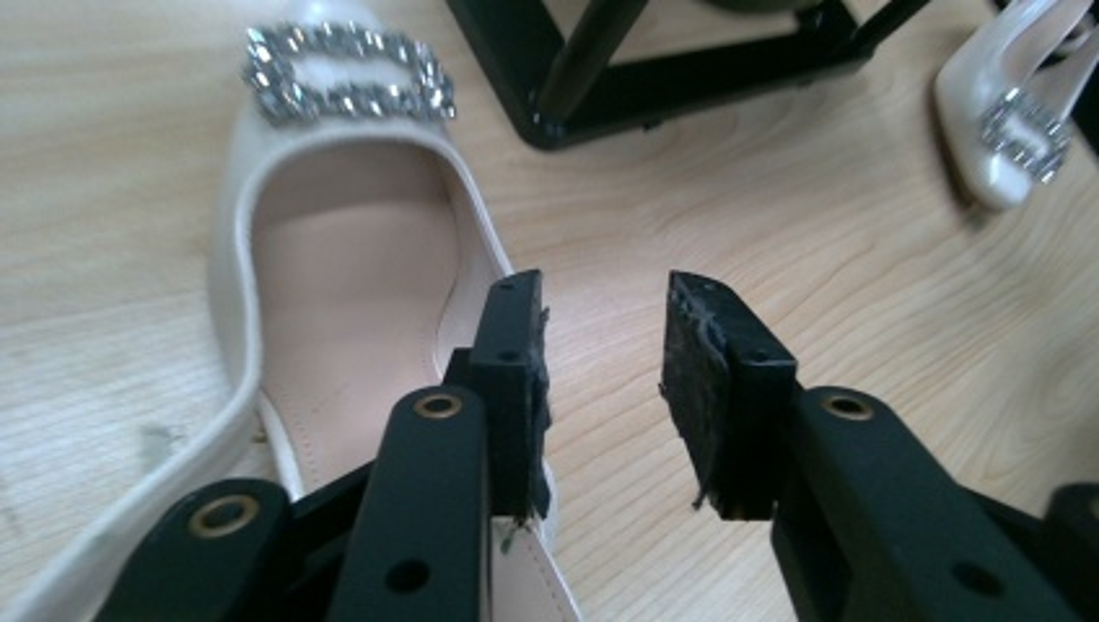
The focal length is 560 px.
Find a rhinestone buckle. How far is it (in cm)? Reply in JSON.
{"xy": [291, 102], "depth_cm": 15.0}
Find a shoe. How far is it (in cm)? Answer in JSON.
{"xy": [1004, 102], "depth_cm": 33.8}
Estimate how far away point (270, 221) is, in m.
0.178
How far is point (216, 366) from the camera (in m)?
0.161
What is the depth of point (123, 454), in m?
0.146
